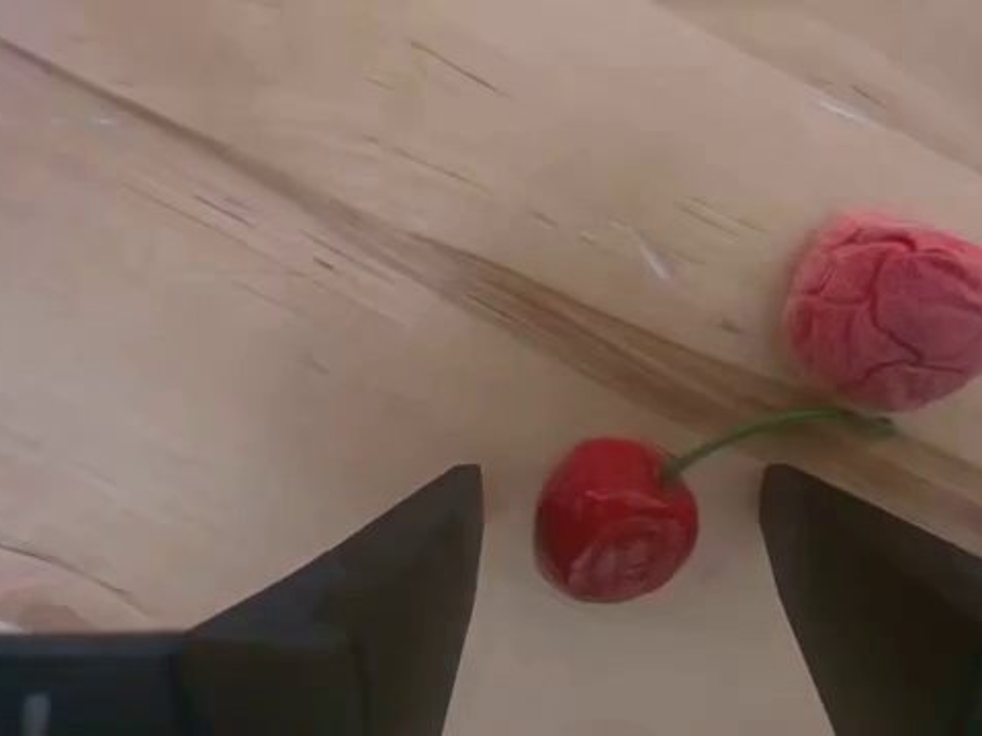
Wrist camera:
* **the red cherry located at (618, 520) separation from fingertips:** 1.0 cm
